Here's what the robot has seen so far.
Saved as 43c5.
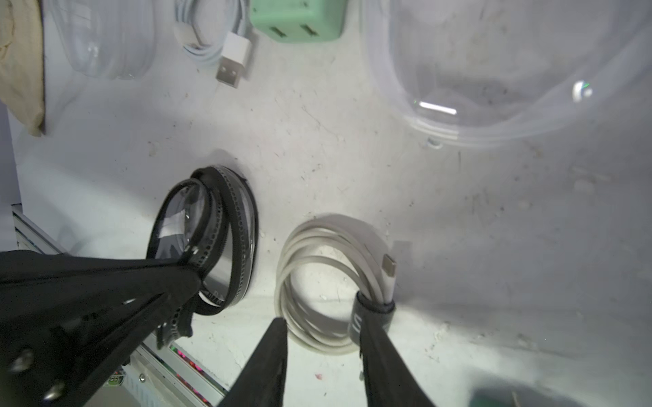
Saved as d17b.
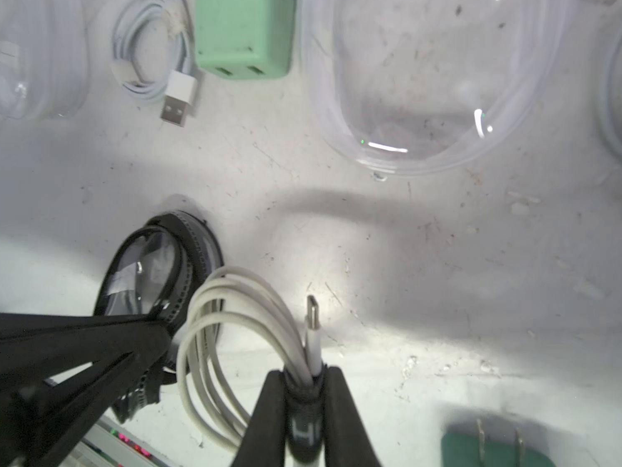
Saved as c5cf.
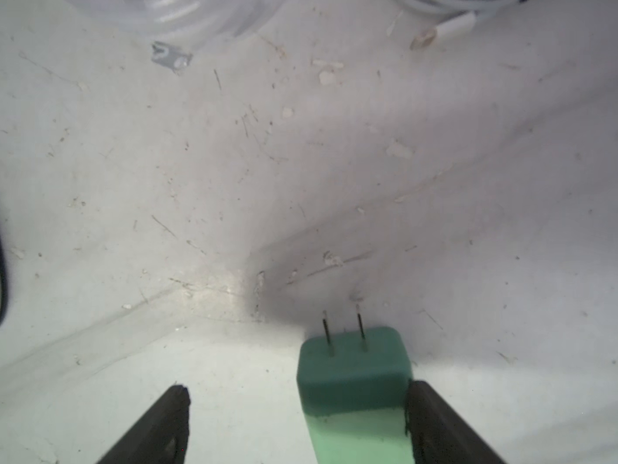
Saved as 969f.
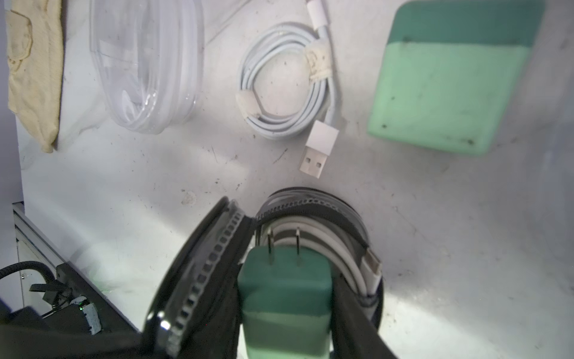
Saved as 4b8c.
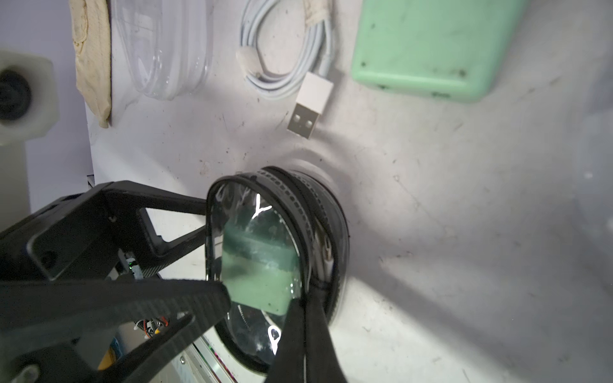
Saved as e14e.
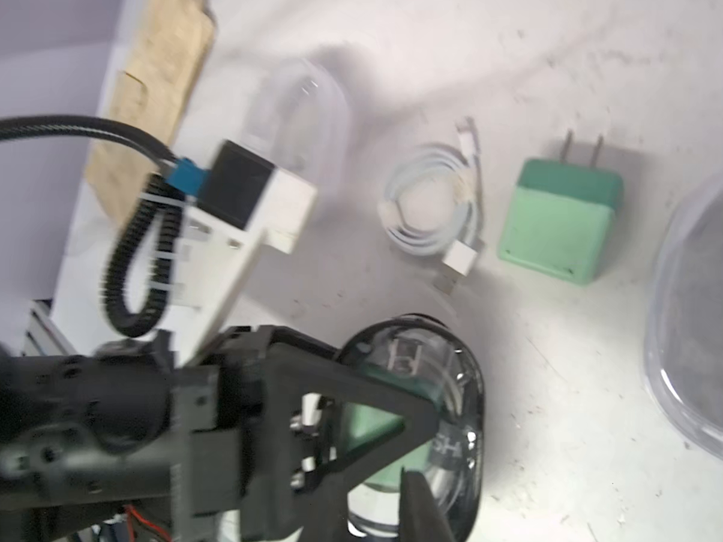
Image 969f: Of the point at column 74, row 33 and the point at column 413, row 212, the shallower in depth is the point at column 413, row 212.
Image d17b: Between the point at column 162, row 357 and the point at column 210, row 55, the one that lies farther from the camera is the point at column 162, row 357.
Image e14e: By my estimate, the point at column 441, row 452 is 0.19 metres from the camera.
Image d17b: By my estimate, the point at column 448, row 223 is 0.12 metres from the camera.
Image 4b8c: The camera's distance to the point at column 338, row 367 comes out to 0.06 metres.
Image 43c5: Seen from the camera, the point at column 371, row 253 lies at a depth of 0.12 metres.
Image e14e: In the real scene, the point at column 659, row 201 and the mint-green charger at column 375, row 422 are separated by 0.15 metres, point to point.
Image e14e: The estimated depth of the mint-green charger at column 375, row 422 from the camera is 0.18 metres.
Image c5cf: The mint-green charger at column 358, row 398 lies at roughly 0.10 metres from the camera.
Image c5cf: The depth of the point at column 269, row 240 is 0.12 metres.
